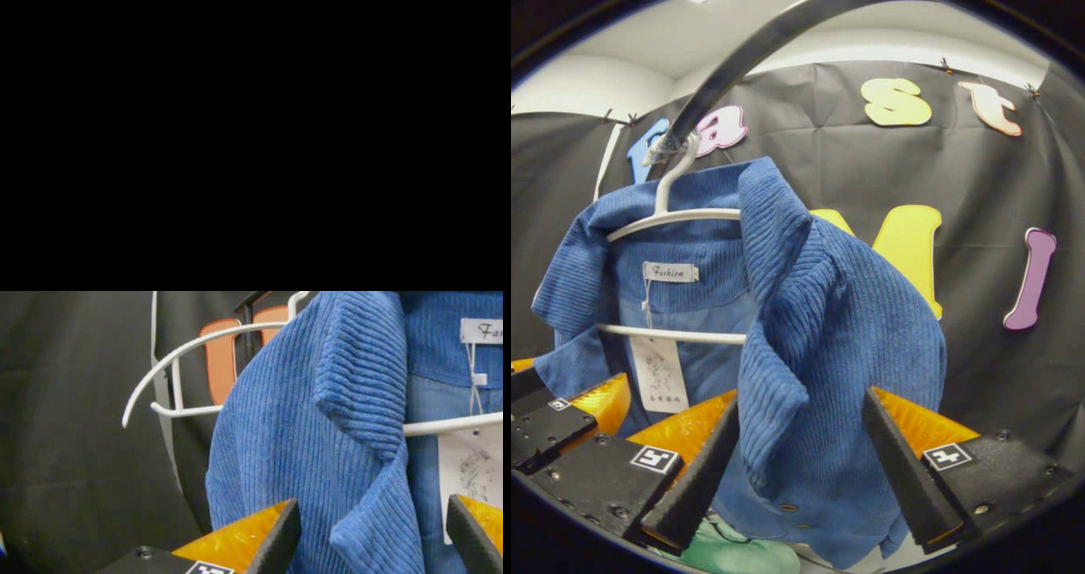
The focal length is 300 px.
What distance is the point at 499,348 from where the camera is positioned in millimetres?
106

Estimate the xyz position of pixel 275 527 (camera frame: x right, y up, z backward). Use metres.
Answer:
(0.007, -0.045, -0.119)

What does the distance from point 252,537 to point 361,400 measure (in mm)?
79

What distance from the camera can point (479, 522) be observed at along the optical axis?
86 mm

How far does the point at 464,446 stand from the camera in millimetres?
127

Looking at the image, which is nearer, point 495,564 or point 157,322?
point 495,564

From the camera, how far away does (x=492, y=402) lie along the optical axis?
116 millimetres

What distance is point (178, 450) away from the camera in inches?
37.45

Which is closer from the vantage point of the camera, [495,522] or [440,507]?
[495,522]

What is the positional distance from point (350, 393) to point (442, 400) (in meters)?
0.060

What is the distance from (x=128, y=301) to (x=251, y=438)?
0.844 meters

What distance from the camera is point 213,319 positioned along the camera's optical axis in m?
0.761

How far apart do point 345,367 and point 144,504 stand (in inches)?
33.98

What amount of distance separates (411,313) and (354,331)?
0.044 metres

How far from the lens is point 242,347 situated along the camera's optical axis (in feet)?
2.340

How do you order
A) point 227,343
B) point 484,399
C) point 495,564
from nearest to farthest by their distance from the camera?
point 495,564
point 484,399
point 227,343

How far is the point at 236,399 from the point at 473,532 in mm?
133

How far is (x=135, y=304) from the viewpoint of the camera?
2.569ft

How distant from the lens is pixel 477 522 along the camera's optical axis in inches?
3.43

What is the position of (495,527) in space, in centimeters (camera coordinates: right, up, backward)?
(8.5, -4.8, -7.9)

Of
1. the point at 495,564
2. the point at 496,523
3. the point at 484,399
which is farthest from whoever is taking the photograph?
the point at 484,399

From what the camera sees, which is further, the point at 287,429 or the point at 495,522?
the point at 287,429

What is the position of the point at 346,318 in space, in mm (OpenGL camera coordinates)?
(38, 54, -108)
